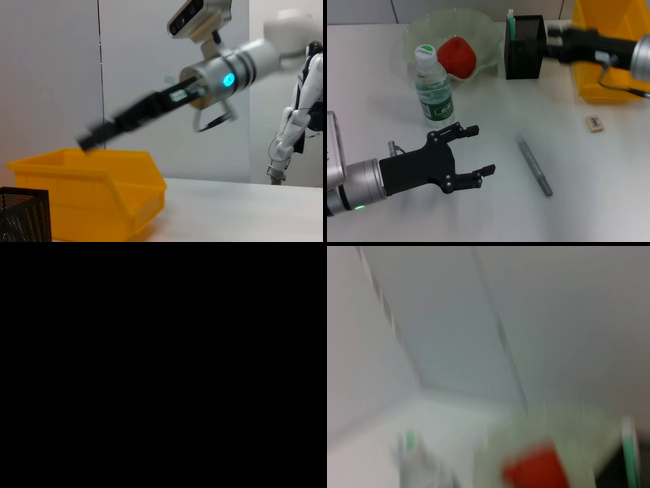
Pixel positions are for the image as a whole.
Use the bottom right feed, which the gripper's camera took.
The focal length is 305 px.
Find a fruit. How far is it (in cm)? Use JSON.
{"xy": [536, 473], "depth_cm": 37.9}
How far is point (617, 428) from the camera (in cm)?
45.4
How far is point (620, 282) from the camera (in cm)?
35.0
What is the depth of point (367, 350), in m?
0.805
